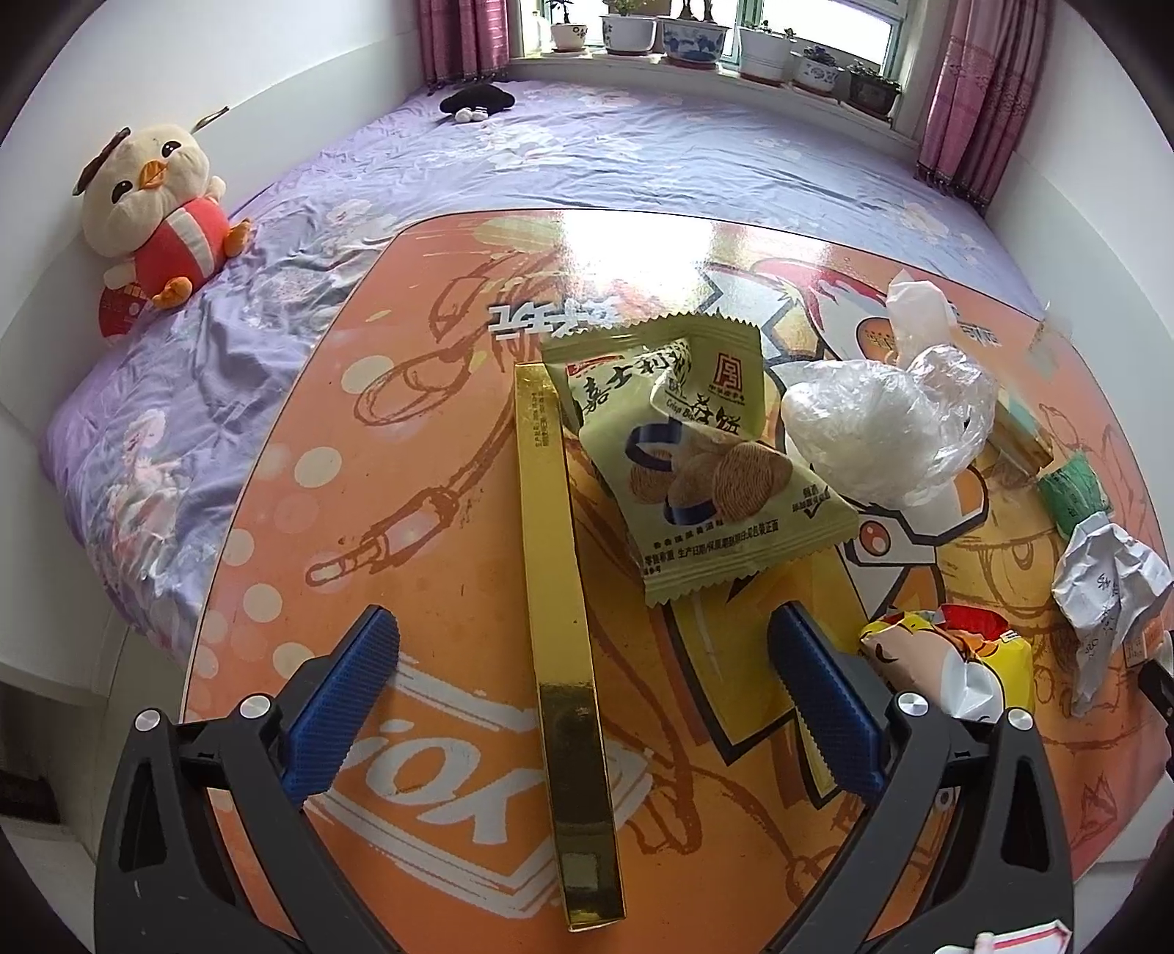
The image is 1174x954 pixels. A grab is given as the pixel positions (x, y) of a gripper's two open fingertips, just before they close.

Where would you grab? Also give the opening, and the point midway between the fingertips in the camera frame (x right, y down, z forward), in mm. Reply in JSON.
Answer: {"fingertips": [[533, 493], [787, 431]], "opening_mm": 77, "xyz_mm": [24, -7, 120]}

